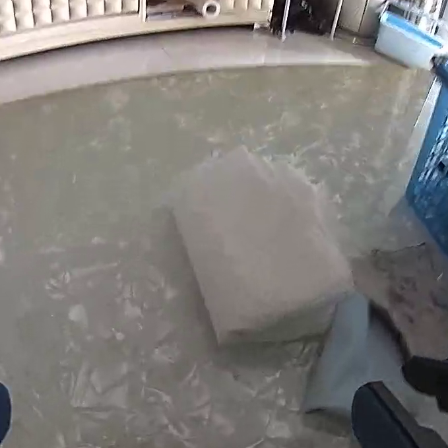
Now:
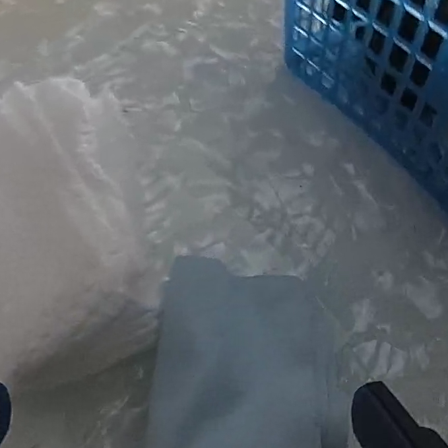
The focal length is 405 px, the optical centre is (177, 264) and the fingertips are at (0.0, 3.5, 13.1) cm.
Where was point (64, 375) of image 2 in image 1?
[273, 334]
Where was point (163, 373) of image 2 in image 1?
[330, 346]
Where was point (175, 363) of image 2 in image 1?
[339, 342]
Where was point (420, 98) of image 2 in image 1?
out of view
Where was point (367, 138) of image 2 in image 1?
[445, 255]
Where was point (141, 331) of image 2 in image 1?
[322, 321]
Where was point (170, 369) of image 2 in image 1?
[335, 345]
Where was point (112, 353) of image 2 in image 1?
[302, 331]
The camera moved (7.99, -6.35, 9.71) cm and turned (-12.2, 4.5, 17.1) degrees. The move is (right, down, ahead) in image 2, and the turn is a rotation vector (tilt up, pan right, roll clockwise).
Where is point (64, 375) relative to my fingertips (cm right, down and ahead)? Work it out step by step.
In image 1: (273, 334)
Lens distortion: small
Without the rotation = (273, 334) rotated by (12.2, -4.5, -17.1) degrees = (243, 222)
Parallax in x = 243 - 64 = 179 px
Pixels from centre = 243 - 177 = 66 px
Depth = (focal length * move right - pixels from centre * move ahead) / parallax = (405 * 7.99 - 66 * 9.71) / 179 = (3235.95 - 640.86) / 179 = 2595.09 / 179 = 14.5 cm
Right of the camera: about -4.3 cm
Down from the camera: about 4.2 cm
From the fingertips = (right, down, depth) - fingertips = (-4.3, 4.2, 14.5) - (0.0, 3.5, 13.1) = (-4.3, 0.7, 1.4) cm
Between the fingers? maybe
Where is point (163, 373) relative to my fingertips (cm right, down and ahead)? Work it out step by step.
In image 1: (330, 346)
Lens distortion: large, but it has little effect on this depth
Without the rotation = (330, 346) rotated by (12.2, -4.5, -17.1) degrees = (298, 217)
Parallax in y = 217 - 373 = -156 px
Pixels from centre = 217 - 264 = -47 px
Depth = (focal length * move down - pixels from centre * move ahead) / parallax = (405 * (-6.35) - (-47) * 9.71) / (-156) = (-2571.75 - (-456.37)) / (-156) = -2115.38 / (-156) = 13.6 cm
Right of the camera = (x - centre x) * depth / focal length = (163 - 177) * 13.6 / 405 = -0.5 cm
Down from the camera = (y - centre y) * depth / focal length = (373 - 264) * 13.6 / 405 = 3.7 cm
From the fingertips = (right, down, depth) - fingertips = (-0.5, 3.7, 13.6) - (0.0, 3.5, 13.1) = (-0.5, 0.2, 0.5) cm
Between the fingers? yes
